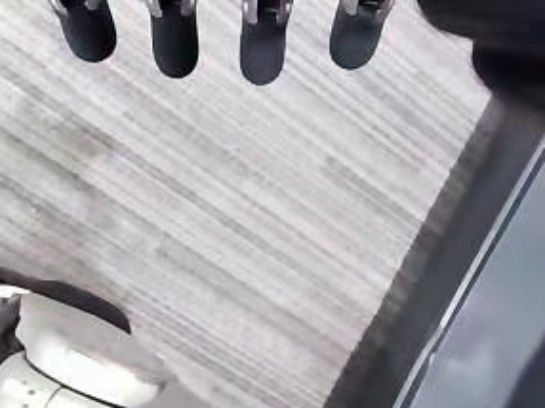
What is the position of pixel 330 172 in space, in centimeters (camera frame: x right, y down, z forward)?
(6.9, -3.7, 69.1)

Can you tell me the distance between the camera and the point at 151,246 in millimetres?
611

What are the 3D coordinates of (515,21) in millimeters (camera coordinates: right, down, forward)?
(28, -21, 68)

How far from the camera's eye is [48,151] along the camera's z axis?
579mm

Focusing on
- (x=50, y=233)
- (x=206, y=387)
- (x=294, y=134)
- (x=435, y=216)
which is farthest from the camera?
(x=435, y=216)

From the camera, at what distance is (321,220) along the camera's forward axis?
684mm

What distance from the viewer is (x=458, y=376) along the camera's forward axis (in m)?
0.57

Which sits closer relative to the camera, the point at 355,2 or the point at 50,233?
the point at 355,2

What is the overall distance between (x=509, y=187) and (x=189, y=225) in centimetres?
34.3

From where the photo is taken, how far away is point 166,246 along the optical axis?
0.62 metres

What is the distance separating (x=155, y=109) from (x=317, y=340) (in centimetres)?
32.1

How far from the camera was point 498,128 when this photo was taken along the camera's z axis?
2.531ft

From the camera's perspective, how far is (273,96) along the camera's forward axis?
67.0 centimetres

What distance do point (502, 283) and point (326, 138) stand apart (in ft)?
0.82

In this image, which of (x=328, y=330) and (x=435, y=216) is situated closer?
(x=328, y=330)

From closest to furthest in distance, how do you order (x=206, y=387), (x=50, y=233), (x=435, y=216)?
(x=50, y=233) → (x=206, y=387) → (x=435, y=216)

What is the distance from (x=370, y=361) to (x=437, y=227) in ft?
0.61

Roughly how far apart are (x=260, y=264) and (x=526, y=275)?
279mm

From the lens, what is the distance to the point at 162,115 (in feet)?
2.04

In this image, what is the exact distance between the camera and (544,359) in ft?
1.99

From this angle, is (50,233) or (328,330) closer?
(50,233)

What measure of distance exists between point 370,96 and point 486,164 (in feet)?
0.55

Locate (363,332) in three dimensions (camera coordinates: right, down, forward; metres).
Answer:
(0.108, 0.154, 0.694)
